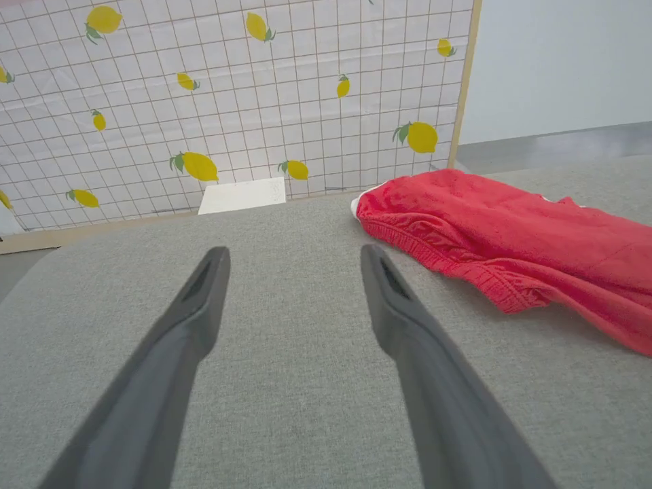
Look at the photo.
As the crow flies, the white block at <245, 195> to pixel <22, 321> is 0.591 m.
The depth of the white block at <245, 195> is 0.823 m.
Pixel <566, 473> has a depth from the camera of 0.176 m.
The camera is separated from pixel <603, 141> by 1.201 m.
